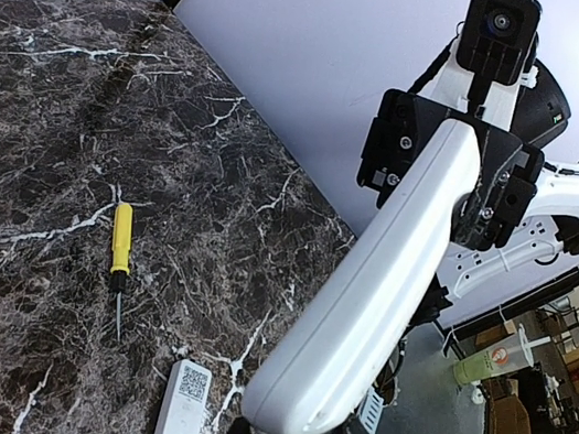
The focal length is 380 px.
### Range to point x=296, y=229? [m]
0.600

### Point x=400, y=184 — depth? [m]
0.115

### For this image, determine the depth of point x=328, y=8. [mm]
649

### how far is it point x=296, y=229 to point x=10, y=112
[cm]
43.9

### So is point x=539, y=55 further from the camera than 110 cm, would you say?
no

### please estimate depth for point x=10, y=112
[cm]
32.3

